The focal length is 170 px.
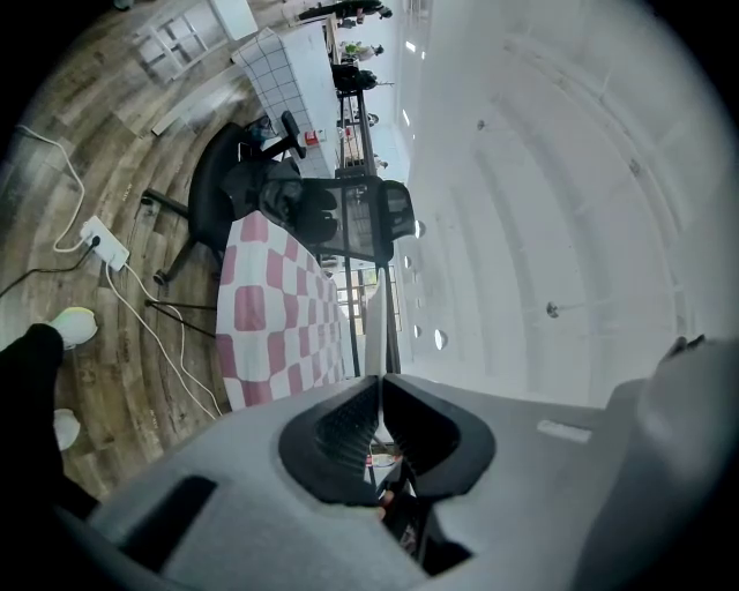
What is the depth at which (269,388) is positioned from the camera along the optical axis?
0.303m

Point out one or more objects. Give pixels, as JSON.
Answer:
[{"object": "plate", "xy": [372, 313]}]

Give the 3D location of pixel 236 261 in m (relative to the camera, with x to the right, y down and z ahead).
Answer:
(-0.292, -0.071, 0.315)

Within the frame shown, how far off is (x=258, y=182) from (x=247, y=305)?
57.7 centimetres

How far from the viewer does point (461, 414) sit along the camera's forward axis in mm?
60

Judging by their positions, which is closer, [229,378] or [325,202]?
[229,378]

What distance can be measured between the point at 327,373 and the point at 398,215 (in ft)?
2.899

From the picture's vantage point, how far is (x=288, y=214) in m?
0.670

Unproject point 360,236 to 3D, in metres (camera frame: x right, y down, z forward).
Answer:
(-0.065, -0.313, 0.906)

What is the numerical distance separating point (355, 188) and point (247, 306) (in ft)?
2.937

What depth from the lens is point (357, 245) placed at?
0.901 m

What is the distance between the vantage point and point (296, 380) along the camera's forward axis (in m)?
0.413

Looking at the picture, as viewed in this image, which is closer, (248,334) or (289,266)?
(248,334)

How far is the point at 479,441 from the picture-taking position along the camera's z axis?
44mm

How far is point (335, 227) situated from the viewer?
2.909ft

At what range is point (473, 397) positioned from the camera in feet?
0.235

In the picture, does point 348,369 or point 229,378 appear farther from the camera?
point 348,369

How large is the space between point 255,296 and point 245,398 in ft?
0.705
